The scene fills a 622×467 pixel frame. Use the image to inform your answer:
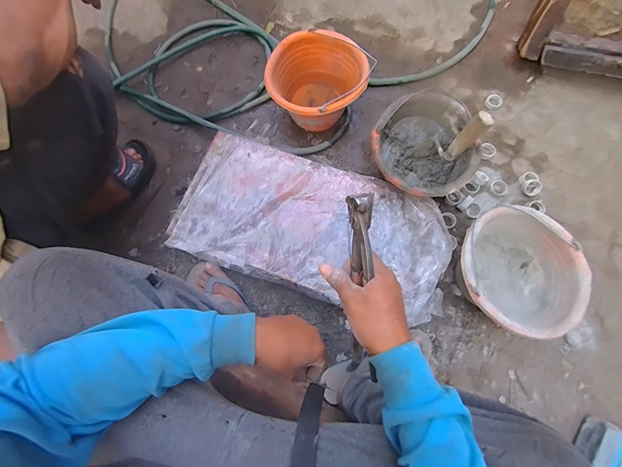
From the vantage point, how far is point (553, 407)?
2.291 feet

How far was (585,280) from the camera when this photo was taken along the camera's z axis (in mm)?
601

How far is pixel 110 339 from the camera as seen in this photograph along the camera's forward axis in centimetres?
32.4

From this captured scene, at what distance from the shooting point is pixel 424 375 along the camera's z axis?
11.18 inches

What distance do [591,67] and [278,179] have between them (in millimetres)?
911

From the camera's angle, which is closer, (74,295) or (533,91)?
(74,295)

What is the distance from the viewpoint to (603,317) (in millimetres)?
752

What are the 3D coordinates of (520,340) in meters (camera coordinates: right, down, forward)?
(0.503, 0.256, 0.733)

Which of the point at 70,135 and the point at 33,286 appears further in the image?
the point at 70,135

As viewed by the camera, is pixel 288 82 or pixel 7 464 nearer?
pixel 7 464

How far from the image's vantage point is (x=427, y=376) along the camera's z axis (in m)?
0.28

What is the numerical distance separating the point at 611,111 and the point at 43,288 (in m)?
1.35

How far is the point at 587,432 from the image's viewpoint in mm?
662

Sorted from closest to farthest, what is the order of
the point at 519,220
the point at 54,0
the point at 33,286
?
the point at 33,286
the point at 54,0
the point at 519,220

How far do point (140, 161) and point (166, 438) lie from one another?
0.74 metres

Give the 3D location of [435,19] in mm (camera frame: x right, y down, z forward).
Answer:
(398, -685, 975)

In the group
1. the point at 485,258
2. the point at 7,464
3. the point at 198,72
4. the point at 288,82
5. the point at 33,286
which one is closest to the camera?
the point at 7,464

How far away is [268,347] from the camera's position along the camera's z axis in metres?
0.34

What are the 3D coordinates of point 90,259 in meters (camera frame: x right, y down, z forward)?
(-0.284, 0.034, 0.393)

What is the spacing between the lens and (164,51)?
37.92 inches

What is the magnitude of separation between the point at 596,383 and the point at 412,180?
63.5 centimetres

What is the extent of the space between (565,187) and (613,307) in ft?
1.06

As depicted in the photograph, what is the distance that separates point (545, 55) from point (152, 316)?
1142 millimetres
